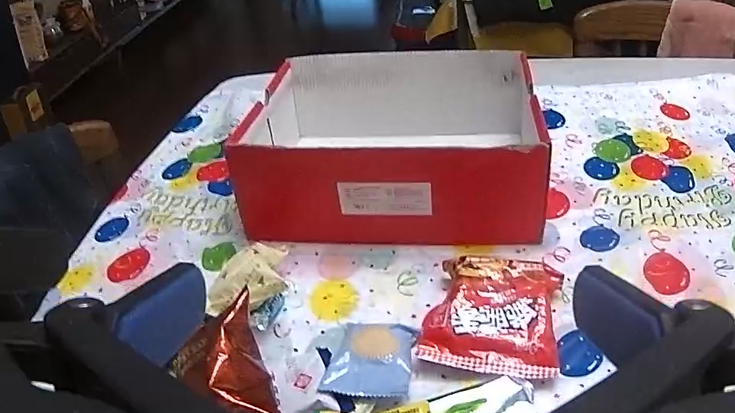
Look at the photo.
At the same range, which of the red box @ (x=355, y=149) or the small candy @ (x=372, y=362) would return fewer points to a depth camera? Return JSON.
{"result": "the small candy"}
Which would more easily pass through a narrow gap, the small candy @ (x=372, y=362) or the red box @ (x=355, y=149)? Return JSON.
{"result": "the small candy"}
